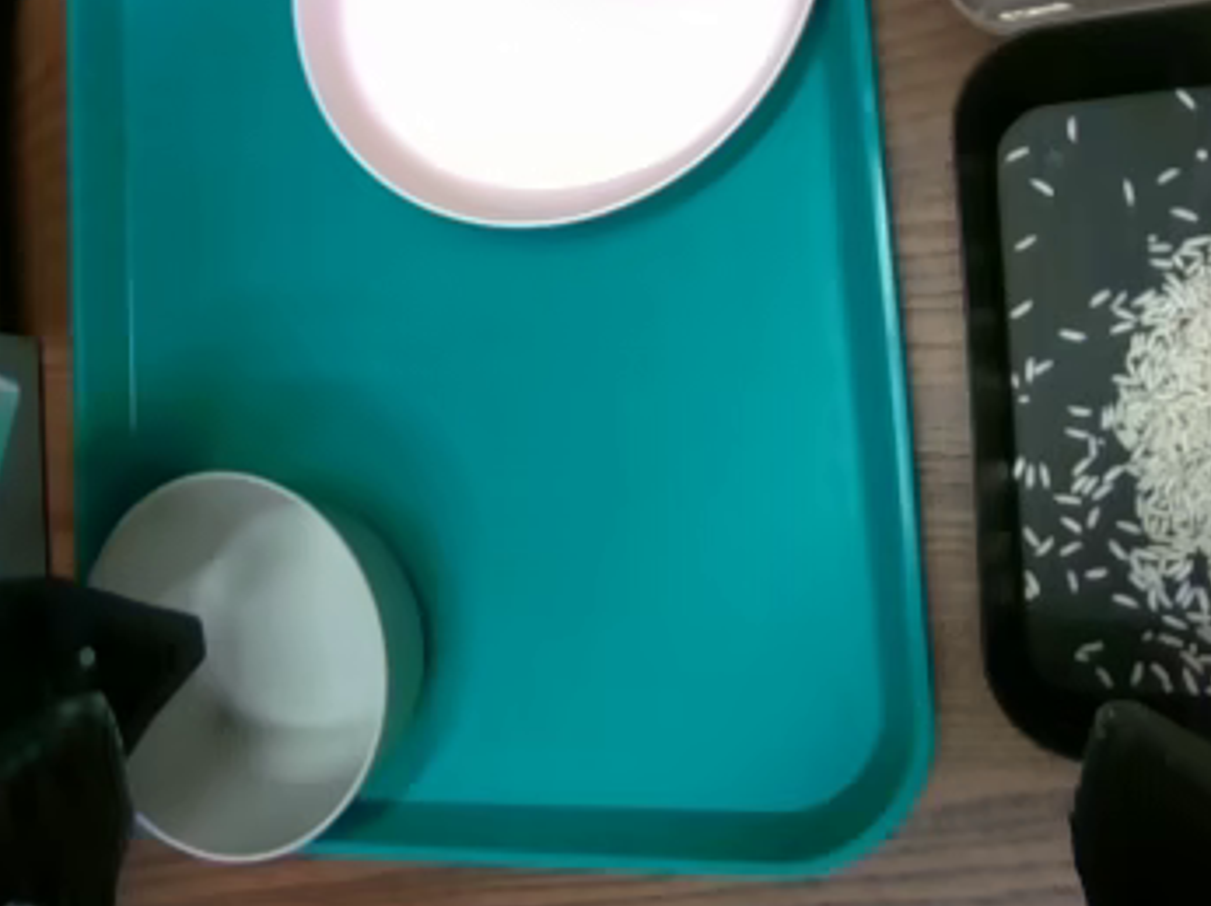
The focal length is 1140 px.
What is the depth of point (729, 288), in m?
0.357
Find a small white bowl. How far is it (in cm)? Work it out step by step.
Location: (281, 718)
Edges: (232, 472), (301, 843)
Span in pixels = √((301 - 232)² + (843 - 472)²) = 377 px
Physical span ≈ 12.2 cm
Depth = focal length · physical span / span in pixels = 1140 · 12.2 / 377 = 36.9 cm
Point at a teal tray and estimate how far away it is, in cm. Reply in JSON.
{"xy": [593, 404], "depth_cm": 36.9}
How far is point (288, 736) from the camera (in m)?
0.392
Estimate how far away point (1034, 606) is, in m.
0.319
